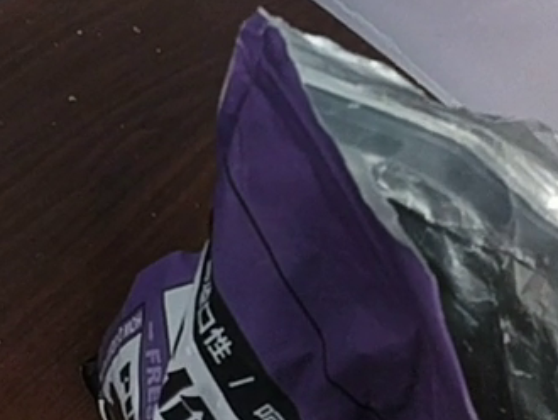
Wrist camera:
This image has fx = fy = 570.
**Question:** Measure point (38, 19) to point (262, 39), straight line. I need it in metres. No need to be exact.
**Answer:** It's about 0.47 metres.

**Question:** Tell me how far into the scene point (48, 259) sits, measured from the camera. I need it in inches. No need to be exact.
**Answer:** Point (48, 259) sits about 16 inches away.

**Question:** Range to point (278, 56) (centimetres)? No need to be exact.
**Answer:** It's about 14 centimetres away.

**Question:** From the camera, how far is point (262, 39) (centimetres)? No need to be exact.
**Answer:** Estimated at 14 centimetres.

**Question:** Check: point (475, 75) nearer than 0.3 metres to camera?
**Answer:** No

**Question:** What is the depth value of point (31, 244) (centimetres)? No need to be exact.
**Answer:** It's roughly 40 centimetres from the lens.

